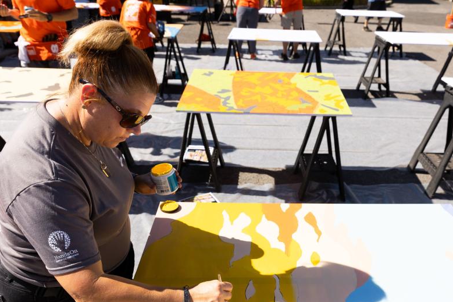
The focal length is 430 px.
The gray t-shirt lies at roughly 28.0 inches from the camera.
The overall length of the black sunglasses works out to 5.6 inches.
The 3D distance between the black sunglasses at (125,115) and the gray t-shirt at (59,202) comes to 7.7 inches.
